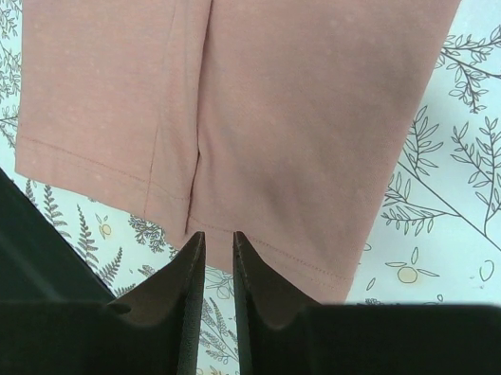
Input: How far off is the wrinkled pink cloth @ (217, 98) from the hand's fingertips? Answer in a sentence.
Output: The gap from the gripper tips to the wrinkled pink cloth @ (217, 98) is around 3.3 in.
